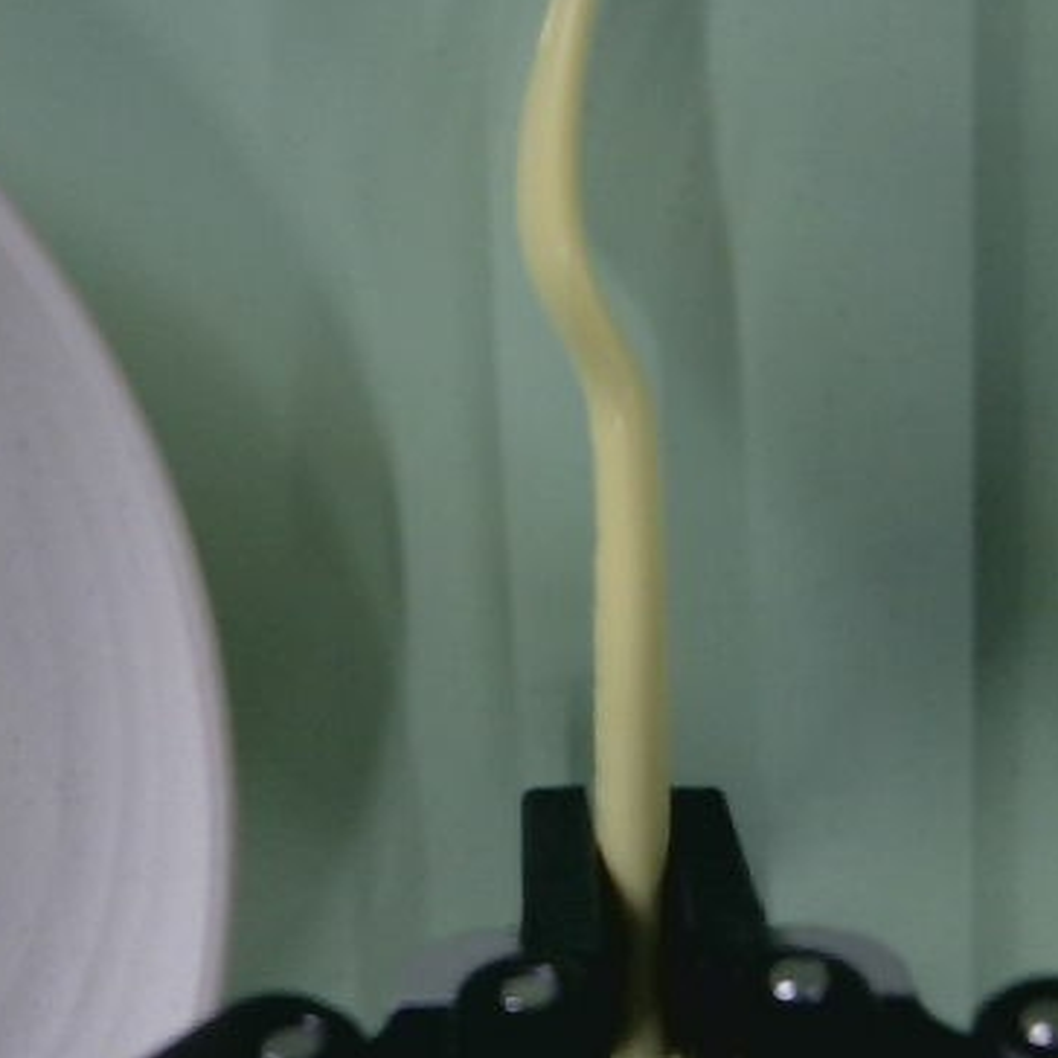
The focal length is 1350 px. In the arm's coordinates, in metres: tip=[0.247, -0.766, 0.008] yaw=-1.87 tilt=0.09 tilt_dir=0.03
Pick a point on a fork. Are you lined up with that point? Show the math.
Fork: at (568, 263)
Spot straight below the gripper: (624, 874)
Error right in the picture ≈ -0.004 m
Error up in the picture ≈ 0.072 m
Picture right, in the arm's axes = (cos(yaw), sin(yaw)) = (cos(-1.87), sin(-1.87)) = (-0.295, -0.956)
Picture up, in the arm's axes = (-sin(yaw), cos(yaw)) = (0.956, -0.295)
Move = error right · picture right + error up · picture up = -0.004 · (-0.295, -0.956) + 0.072 · (0.956, -0.295) = (0.070, -0.017) m
Goal = tip + move = (0.247, -0.766) + (0.070, -0.017) = (0.317, -0.783) m
Length of the move = √(0.070² + (-0.017)²) = 0.072 m
Lined up (within 0.02 m)? 0.072 ≥ 0.02, so no
